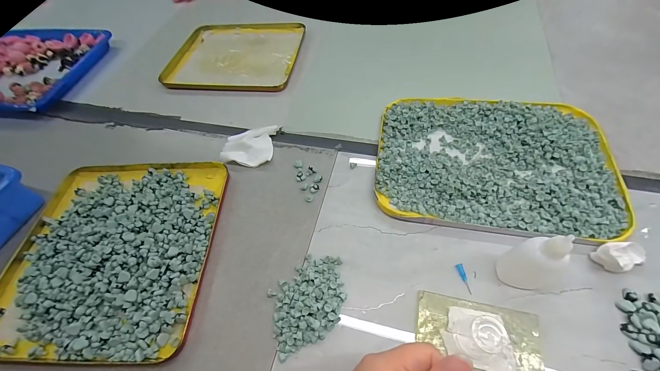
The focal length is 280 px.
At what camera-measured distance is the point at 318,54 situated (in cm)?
54.6

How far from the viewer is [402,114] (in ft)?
1.342

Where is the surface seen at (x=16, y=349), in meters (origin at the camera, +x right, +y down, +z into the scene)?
(-0.324, 0.170, 0.291)

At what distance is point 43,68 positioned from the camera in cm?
55.4

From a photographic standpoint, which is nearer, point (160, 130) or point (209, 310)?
point (209, 310)

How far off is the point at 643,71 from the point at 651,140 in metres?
0.169

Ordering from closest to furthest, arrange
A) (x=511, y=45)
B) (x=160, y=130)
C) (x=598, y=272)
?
1. (x=598, y=272)
2. (x=160, y=130)
3. (x=511, y=45)

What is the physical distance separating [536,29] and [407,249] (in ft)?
1.669

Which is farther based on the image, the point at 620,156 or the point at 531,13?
the point at 531,13

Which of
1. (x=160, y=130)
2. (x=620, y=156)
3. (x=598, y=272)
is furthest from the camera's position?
(x=160, y=130)

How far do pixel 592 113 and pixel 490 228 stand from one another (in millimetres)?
249

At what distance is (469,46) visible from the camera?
0.557 m

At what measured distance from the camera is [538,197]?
1.047 ft

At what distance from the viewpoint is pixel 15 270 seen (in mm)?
341

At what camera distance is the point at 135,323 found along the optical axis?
0.944 feet

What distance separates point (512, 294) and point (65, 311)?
460mm

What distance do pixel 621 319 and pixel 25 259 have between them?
0.640m

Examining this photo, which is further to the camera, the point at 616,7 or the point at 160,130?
the point at 616,7

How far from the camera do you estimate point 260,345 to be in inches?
10.85

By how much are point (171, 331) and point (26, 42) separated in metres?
0.740

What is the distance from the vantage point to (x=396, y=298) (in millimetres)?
289

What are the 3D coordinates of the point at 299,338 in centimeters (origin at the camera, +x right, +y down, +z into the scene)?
(-2.9, 14.7, 27.0)

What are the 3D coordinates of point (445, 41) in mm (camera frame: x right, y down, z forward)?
(237, -295, 577)
